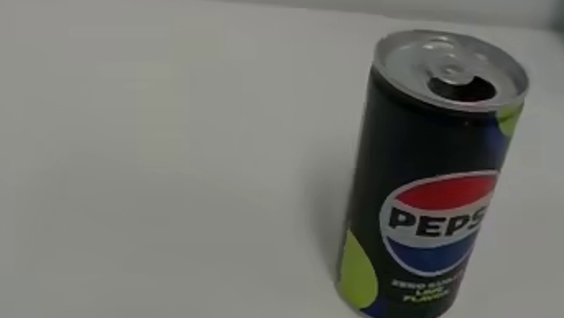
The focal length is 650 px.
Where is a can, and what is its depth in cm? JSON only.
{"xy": [434, 137], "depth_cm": 20.1}
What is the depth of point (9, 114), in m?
0.336
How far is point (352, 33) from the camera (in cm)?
46.5
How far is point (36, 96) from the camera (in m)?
0.354
